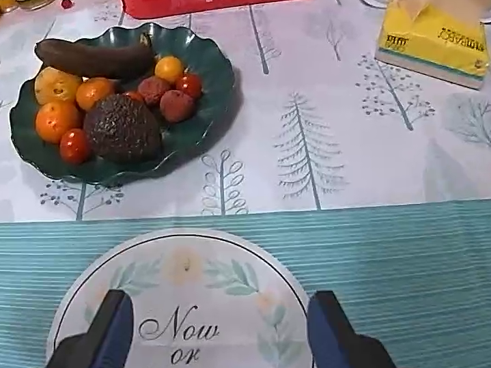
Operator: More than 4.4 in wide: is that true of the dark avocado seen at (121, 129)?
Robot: No.
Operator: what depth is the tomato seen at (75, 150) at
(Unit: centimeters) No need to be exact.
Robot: 36 cm.
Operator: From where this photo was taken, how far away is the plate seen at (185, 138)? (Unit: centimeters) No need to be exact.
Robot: 38 cm.
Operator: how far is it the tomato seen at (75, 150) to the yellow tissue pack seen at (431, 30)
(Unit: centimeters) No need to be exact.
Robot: 40 cm.
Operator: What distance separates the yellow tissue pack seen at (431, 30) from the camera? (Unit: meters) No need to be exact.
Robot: 0.40 m.
